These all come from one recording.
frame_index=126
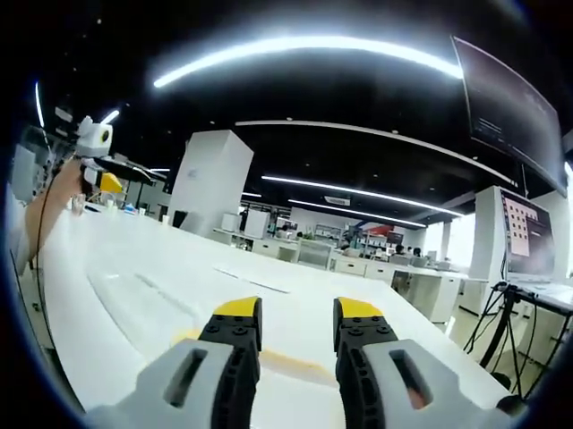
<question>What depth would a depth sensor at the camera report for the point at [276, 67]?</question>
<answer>1.68m.</answer>
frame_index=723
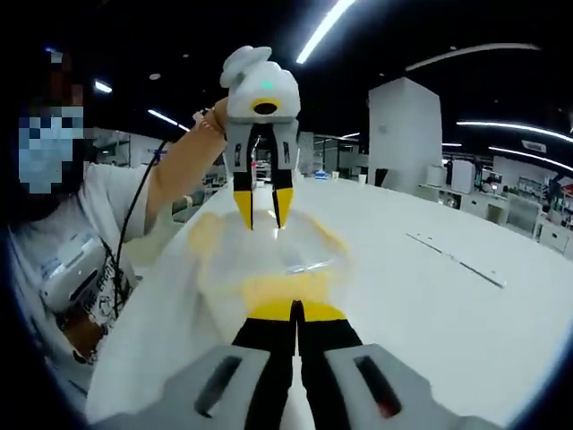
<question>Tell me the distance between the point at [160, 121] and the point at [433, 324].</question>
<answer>6.53m.</answer>
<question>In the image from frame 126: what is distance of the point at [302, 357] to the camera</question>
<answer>0.23m.</answer>
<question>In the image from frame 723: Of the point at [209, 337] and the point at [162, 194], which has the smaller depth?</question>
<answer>The point at [209, 337].</answer>
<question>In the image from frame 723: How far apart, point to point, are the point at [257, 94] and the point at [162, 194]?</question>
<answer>0.28m.</answer>
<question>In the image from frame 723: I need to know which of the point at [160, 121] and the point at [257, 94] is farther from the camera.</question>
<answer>The point at [160, 121].</answer>
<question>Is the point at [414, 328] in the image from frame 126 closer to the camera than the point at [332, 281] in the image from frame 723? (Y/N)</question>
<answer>N.</answer>
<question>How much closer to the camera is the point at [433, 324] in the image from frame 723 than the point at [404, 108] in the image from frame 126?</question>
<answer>1.68m.</answer>
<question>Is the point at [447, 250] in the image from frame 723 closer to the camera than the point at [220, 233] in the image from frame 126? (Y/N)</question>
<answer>Y.</answer>
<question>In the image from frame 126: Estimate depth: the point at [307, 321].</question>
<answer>0.37m.</answer>
